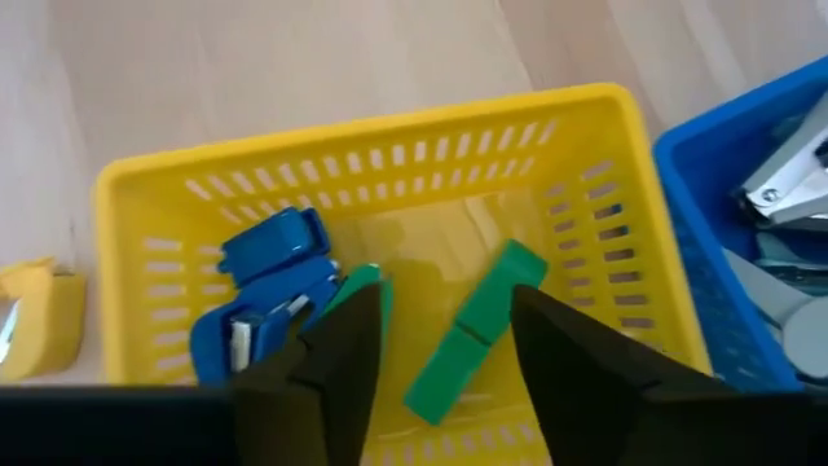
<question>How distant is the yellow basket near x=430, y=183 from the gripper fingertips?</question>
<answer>6.2 cm</answer>
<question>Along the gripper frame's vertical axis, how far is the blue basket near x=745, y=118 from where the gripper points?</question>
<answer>Up 4.3 cm</answer>
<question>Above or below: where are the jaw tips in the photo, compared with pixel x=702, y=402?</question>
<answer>Above</answer>
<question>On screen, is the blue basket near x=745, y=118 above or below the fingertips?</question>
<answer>Above</answer>
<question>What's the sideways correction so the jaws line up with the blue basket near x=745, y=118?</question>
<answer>Right 9.5 cm</answer>
